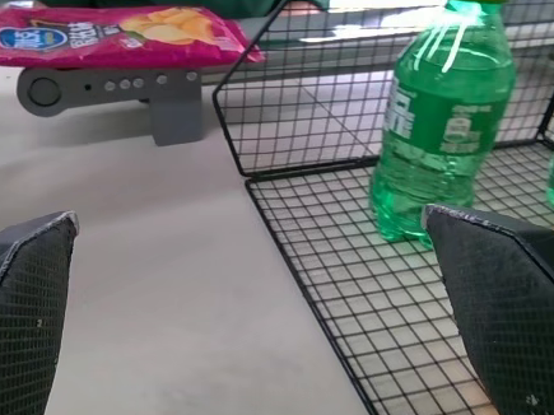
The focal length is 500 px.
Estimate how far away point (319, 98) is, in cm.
49.9
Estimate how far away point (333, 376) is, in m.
0.239
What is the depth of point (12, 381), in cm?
6.9
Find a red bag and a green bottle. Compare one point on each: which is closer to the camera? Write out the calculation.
Red bag: at (64, 38), depth ≈ 40.7 cm
Green bottle: at (455, 74), depth ≈ 26.3 cm
Depths: 26.3 < 40.7
Closer: green bottle
